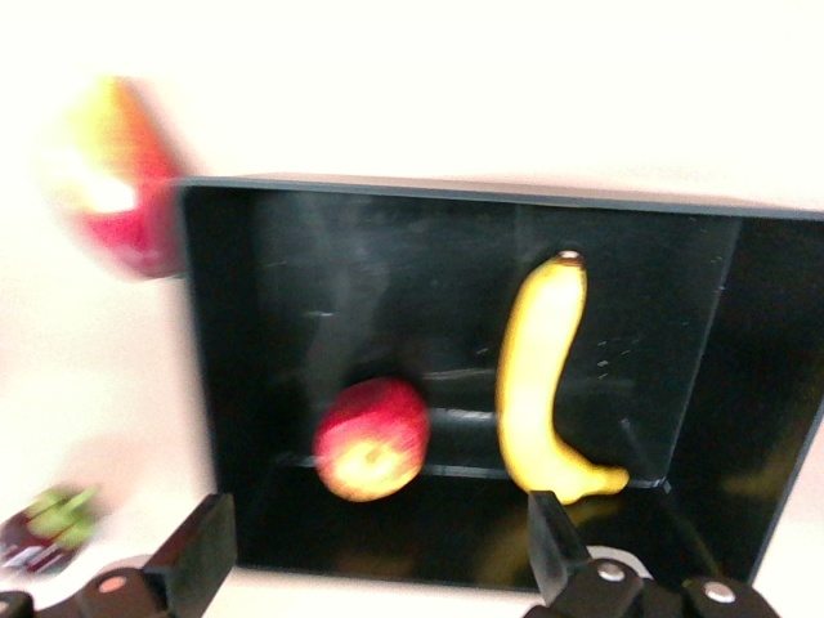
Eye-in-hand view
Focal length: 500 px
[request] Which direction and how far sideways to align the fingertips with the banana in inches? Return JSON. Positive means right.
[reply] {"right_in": 3.9}
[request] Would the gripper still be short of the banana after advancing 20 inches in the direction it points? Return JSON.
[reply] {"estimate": false}
